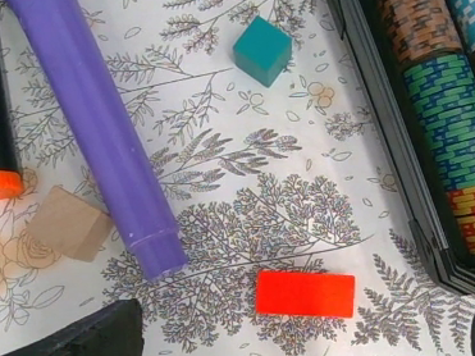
**Tell me how wide the teal block at (264,45) is. (Unit: cm) Number only.**
3.0

**What gripper opening do I need for the red block at (293,293), in cm? Number only.**
2.3

**i need the depth for the teal block at (264,45)
(Unit: cm) Number only.**
31.4

**What is the real-world size of the red block at (293,293) at its longest, in cm? Number only.**
5.4

**depth from camera for the red block at (293,293)
(Unit: cm) Number only.**
30.7

**Estimate how far the red block at (293,293) lies from the teal block at (264,45) in the physical scene. (Unit: cm) Number only.**
14.2

